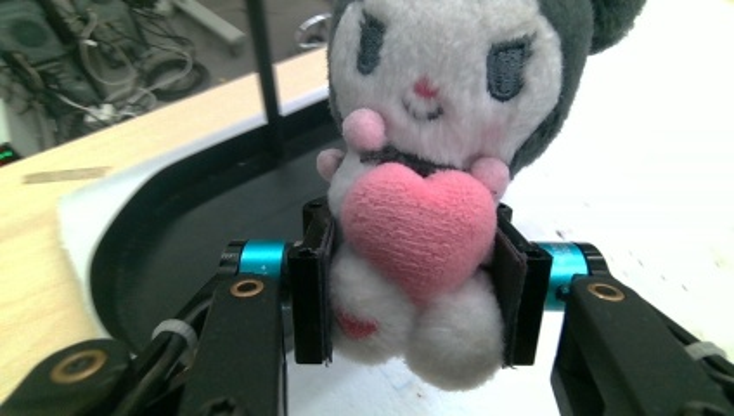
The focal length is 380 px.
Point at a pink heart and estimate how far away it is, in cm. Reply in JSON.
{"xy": [419, 221], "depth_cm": 7.6}
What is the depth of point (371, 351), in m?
0.084
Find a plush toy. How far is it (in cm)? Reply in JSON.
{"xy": [454, 71], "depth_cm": 7.8}
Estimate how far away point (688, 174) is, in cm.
32.4
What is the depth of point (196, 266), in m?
0.258
